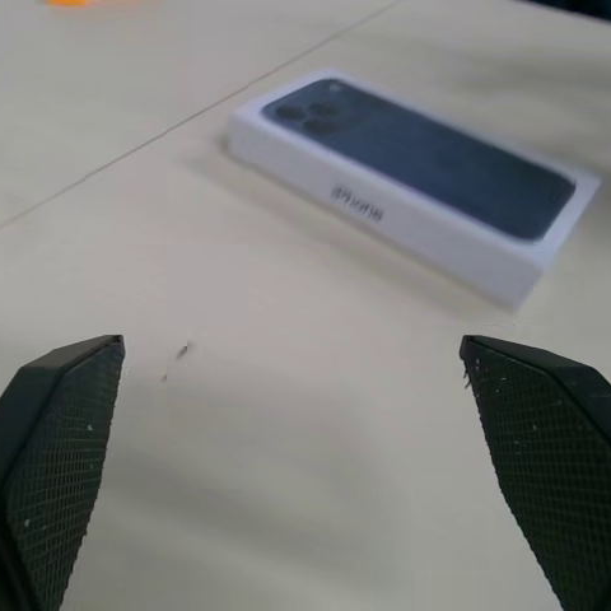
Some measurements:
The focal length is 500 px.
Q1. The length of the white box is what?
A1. ~17.7 centimetres

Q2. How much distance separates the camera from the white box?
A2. ~24.5 centimetres

